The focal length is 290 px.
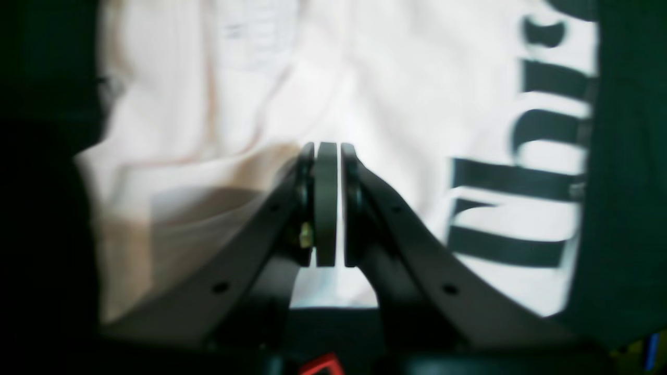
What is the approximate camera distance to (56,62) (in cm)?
12.7

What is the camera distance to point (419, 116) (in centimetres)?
16.4

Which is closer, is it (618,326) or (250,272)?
(250,272)

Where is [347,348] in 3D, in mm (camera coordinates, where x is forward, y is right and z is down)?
(182, 9, 102)

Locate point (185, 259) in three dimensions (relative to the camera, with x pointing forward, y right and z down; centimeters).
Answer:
(15.1, -7.9, 3.8)

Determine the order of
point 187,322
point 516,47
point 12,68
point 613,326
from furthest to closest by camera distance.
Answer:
point 613,326, point 516,47, point 12,68, point 187,322

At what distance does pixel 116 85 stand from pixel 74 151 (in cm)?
3.7

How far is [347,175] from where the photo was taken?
0.309ft

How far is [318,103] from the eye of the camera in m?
0.151

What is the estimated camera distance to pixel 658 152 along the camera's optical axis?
0.208 metres

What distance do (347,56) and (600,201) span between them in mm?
207

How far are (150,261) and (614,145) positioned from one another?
305 millimetres

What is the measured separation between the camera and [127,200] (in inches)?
5.57

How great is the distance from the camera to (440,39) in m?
0.160

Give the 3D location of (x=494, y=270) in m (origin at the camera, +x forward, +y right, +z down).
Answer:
(0.193, 0.109, 0.056)

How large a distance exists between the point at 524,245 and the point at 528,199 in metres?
0.032

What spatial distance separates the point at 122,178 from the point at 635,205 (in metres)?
0.338

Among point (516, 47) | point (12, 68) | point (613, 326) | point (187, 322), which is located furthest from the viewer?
point (613, 326)

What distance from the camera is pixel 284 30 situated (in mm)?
142

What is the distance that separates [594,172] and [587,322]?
0.119 meters

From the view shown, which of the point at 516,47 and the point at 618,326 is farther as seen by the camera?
the point at 618,326

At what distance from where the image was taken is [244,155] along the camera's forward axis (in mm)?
148

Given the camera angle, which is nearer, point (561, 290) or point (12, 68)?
point (12, 68)
